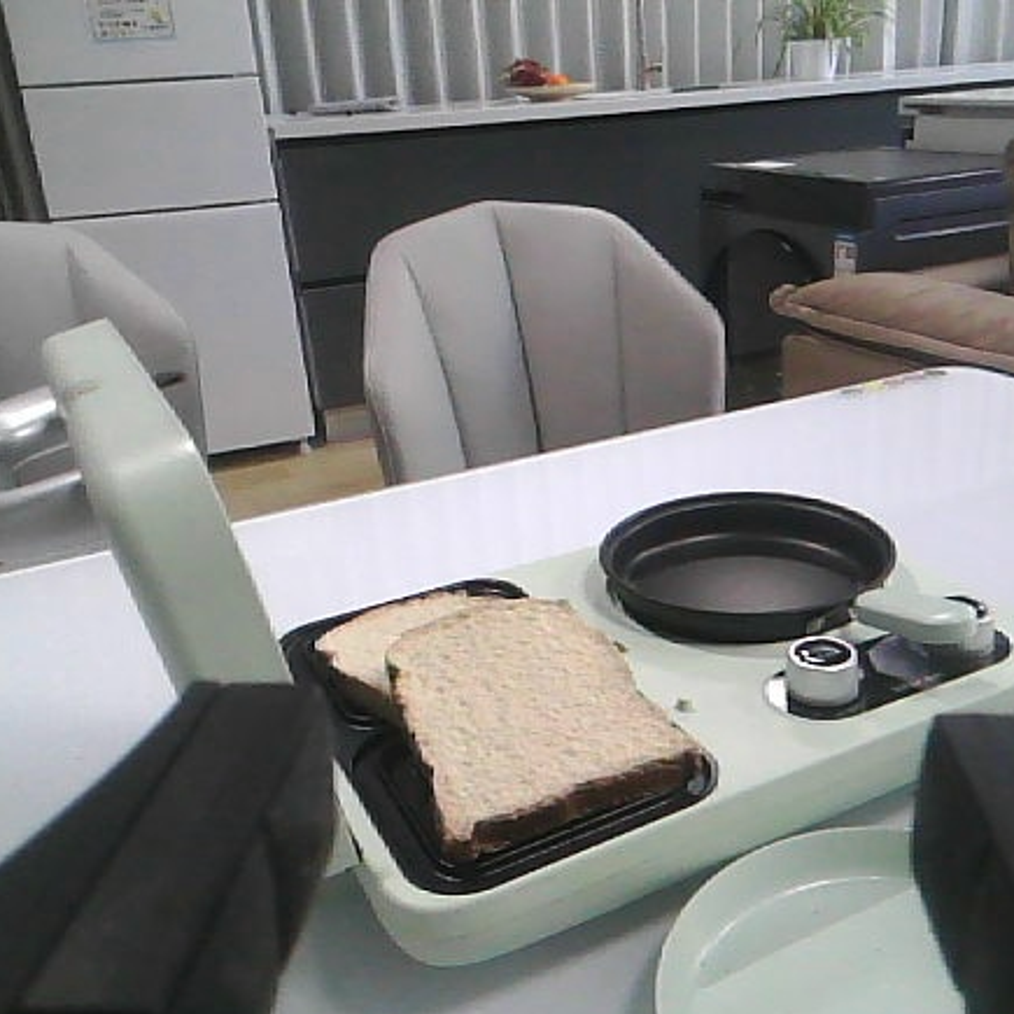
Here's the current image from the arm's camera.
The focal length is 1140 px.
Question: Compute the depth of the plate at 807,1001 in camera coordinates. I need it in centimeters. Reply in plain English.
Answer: Relative to the camera, the plate at 807,1001 sits at a depth of 43.3 centimeters.

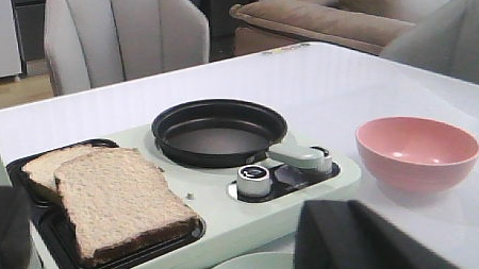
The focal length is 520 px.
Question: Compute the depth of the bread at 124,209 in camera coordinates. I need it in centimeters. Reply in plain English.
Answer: Relative to the camera, the bread at 124,209 sits at a depth of 47.3 centimeters.

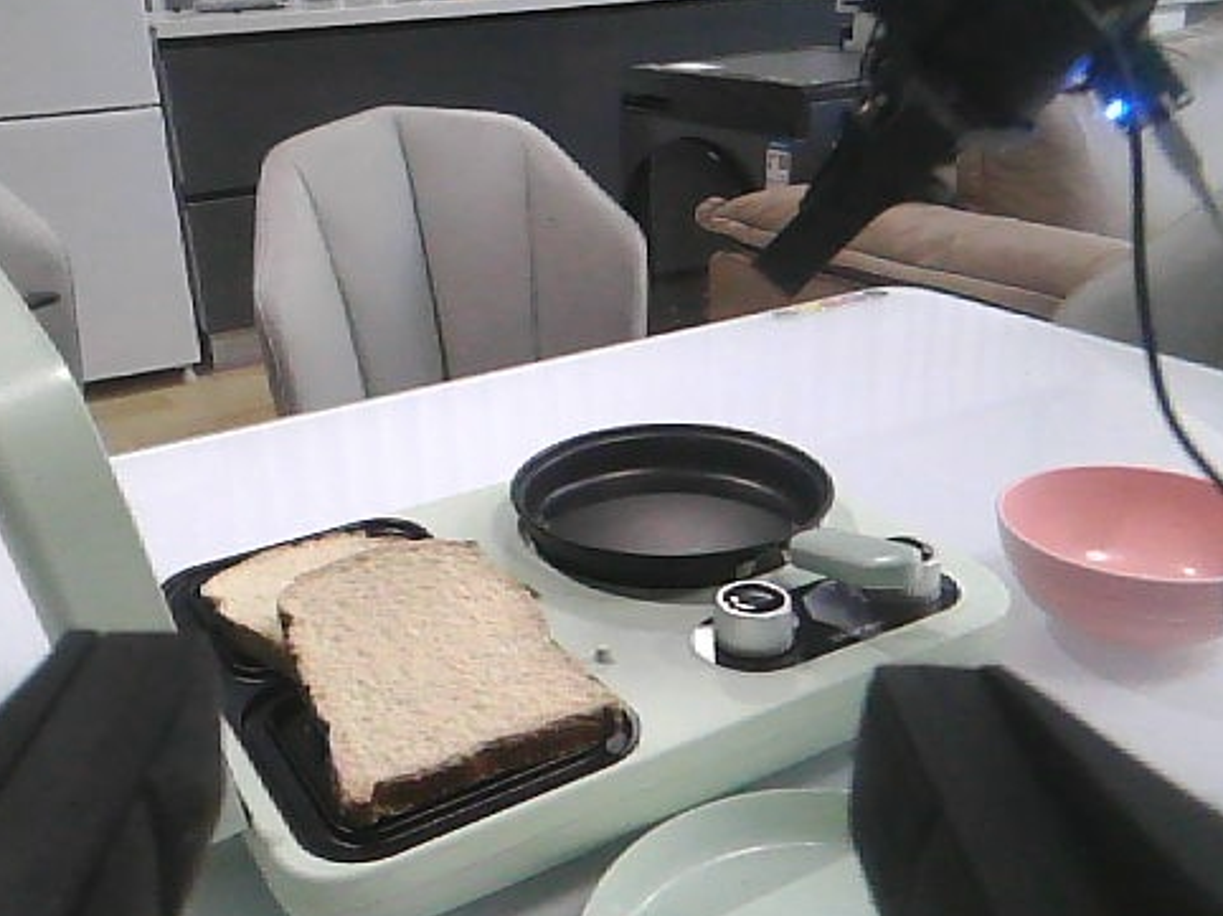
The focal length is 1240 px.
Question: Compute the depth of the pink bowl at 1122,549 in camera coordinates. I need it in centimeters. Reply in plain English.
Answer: Relative to the camera, the pink bowl at 1122,549 sits at a depth of 67.1 centimeters.

